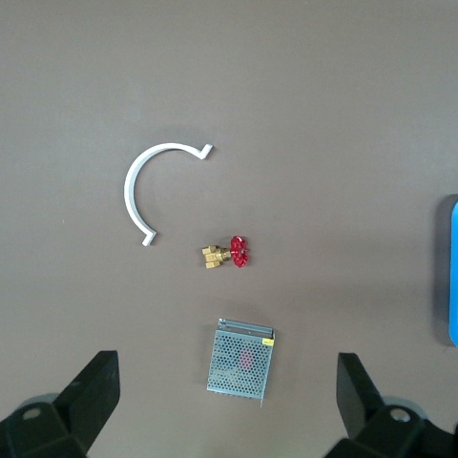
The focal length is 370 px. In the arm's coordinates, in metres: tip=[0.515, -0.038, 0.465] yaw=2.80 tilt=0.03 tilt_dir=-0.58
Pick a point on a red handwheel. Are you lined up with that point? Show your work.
Red handwheel: at (239, 248)
Spot straight below the gripper: (253, 246)
Error right in the image ~ -0.022 m
Error up in the image ~ 0.003 m
Image right, in the arm's axes = (cos(yaw), sin(yaw)) = (cos(2.80), sin(2.80)) = (-0.942, 0.335)
Image up, in the arm's axes = (-sin(yaw), cos(yaw)) = (-0.335, -0.942)
Move = error right * image right + error up * image up = -0.022 * (-0.942, 0.335) + 0.003 * (-0.335, -0.942) = (0.020, -0.010) m
Goal = tip + move = (0.515, -0.038) + (0.020, -0.010) = (0.535, -0.048) m
Distance to move = sqrt(0.020**2 + (-0.010)**2) = 0.022 m
Lined up (within 0.02 m)? 0.022 >= 0.02, so no
